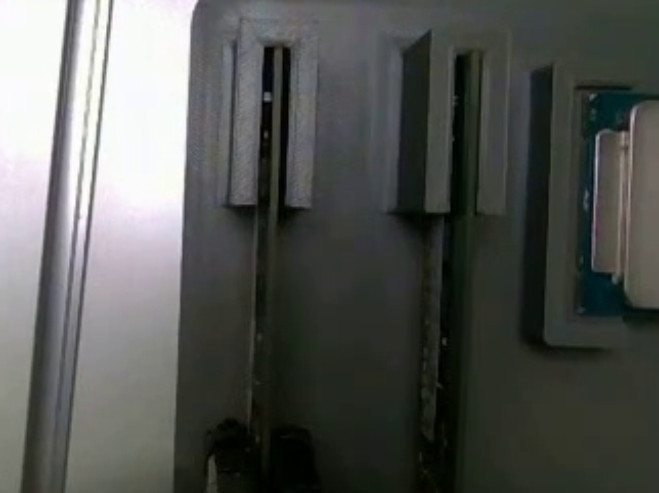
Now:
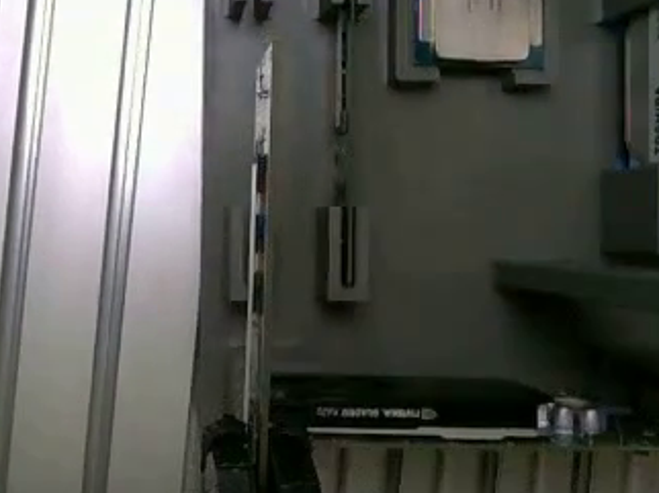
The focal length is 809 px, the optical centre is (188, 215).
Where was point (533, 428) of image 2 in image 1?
out of view
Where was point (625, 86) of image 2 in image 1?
out of view
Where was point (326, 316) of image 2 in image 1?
out of view
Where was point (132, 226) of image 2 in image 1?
out of view
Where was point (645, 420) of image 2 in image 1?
out of view
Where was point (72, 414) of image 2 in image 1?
out of view
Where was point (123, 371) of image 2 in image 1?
out of view
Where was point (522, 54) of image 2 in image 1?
out of view
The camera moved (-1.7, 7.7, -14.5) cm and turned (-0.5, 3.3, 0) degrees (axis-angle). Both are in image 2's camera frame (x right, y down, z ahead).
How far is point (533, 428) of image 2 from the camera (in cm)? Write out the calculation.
In image 1: out of view, so can't triangulate
Depth by eye ≈ 24.3 cm
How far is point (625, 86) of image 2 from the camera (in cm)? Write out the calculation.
In image 1: out of view, so can't triangulate
Depth by eye ≈ 32.3 cm
